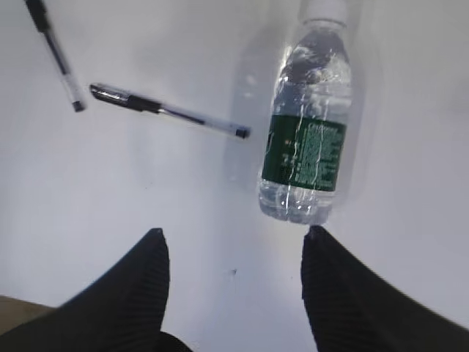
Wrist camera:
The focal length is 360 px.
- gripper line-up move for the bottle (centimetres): 6.3 to the right; 0.8 up
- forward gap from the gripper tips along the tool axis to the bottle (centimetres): 16.2
